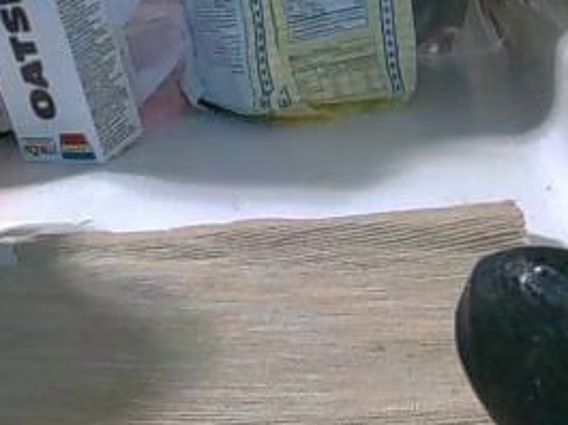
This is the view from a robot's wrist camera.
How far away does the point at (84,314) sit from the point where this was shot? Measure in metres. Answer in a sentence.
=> Looking through the camera, the point at (84,314) is about 0.204 metres away.
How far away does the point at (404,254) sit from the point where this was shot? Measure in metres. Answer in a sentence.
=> Looking through the camera, the point at (404,254) is about 0.214 metres away.
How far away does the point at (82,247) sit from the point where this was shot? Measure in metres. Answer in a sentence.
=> Looking through the camera, the point at (82,247) is about 0.245 metres away.
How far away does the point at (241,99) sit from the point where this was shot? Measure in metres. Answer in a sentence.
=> Looking through the camera, the point at (241,99) is about 0.350 metres away.
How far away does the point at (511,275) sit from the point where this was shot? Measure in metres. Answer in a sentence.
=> Looking through the camera, the point at (511,275) is about 0.094 metres away.
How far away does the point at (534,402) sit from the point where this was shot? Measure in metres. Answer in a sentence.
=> Looking through the camera, the point at (534,402) is about 0.090 metres away.
